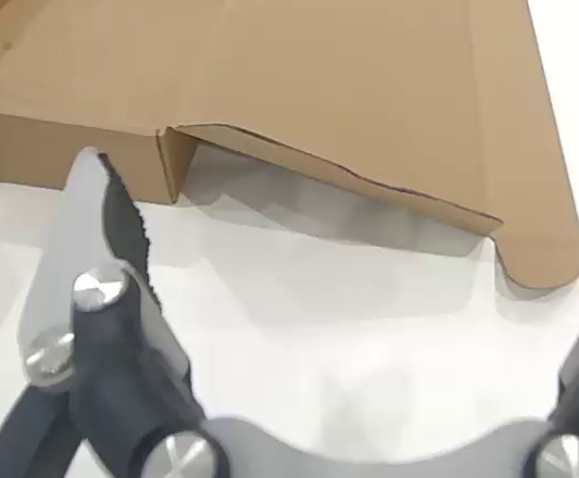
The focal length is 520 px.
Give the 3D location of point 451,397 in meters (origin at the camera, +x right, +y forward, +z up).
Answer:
(0.085, 0.281, -0.082)

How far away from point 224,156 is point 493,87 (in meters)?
0.221

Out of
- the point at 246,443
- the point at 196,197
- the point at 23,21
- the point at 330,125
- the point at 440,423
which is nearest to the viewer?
the point at 246,443

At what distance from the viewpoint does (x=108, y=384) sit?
0.080 metres

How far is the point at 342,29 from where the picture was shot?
14.24 inches

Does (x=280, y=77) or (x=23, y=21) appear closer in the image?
(x=280, y=77)

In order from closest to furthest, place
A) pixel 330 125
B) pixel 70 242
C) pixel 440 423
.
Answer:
1. pixel 70 242
2. pixel 440 423
3. pixel 330 125

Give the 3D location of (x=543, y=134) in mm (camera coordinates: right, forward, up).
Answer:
(195, 369, 77)

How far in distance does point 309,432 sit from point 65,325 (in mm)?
205

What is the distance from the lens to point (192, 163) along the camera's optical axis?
0.354 metres

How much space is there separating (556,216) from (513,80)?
13.4 cm

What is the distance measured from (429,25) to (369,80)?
4.41 inches

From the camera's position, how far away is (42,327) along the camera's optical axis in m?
0.093

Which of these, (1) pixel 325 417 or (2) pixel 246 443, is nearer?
(2) pixel 246 443

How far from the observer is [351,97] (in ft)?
1.082

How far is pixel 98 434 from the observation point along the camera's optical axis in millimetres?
78

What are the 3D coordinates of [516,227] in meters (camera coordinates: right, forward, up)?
(0.147, 0.327, 0.005)

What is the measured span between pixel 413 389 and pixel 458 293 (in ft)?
0.204

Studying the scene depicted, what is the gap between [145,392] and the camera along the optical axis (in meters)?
0.080

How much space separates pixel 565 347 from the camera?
29.2 cm

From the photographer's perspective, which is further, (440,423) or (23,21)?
(23,21)

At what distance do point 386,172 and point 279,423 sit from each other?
0.468 feet

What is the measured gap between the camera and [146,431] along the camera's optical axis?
0.249 feet
